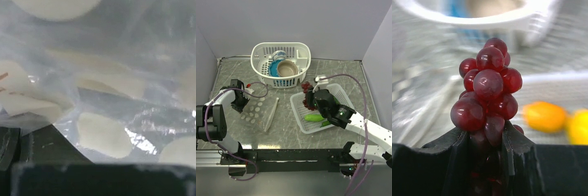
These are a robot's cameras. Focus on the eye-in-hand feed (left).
| pixel <145, 132> depth (centimetres) | 20.1 |
| foreground pick, pixel <160, 140> vs pixel <57, 85> | pixel <57, 85> |
| more distant of pixel <65, 147> / pixel <99, 69> | pixel <99, 69> |
| pixel <1, 44> z distance from camera (centimetres) | 15.3 |
